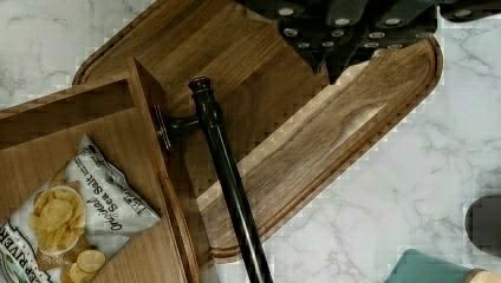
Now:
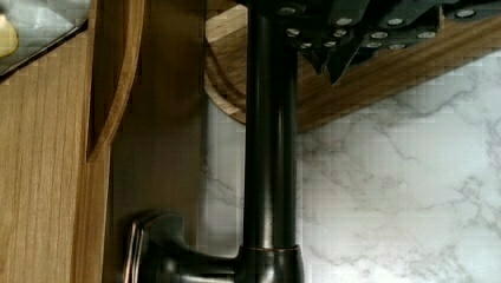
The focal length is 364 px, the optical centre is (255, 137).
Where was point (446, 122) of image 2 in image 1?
[312, 228]
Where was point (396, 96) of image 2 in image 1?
[286, 221]
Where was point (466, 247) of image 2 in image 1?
out of view
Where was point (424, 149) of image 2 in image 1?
[307, 244]
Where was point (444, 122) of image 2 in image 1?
[312, 228]
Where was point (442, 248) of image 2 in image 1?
out of view
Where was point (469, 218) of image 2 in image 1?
[336, 271]
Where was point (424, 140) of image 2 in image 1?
[306, 240]
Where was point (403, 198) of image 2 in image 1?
[305, 272]
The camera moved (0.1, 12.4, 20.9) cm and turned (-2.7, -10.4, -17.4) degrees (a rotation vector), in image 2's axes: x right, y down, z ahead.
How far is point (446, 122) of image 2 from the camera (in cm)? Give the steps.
In image 1: (312, 228)
Lens distortion: small
Corrected for the turn = (312, 228) rotated by (2.7, 10.4, 17.4) degrees = (352, 237)
Disparity in y = 237 - 122 = 115 px
Pixels from centre = 237 - 137 = 100 px
Depth = (focal length * move down - pixels from centre * move ahead) / disparity = (364 * 12.4 - 100 * 20.9) / 115 = (4513.6 - 2090) / 115 = 2423.6 / 115 = 21.1 cm
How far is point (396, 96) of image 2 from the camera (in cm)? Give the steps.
In image 1: (286, 221)
Lens distortion: small
Corrected for the turn = (286, 221) rotated by (2.7, 10.4, 17.4) degrees = (328, 221)
Disparity in y = 221 - 96 = 125 px
Pixels from centre = 221 - 137 = 84 px
Depth = (focal length * move down - pixels from centre * move ahead) / disparity = (364 * 12.4 - 84 * 20.9) / 125 = (4513.6 - 1755.6) / 125 = 2758 / 125 = 22.1 cm
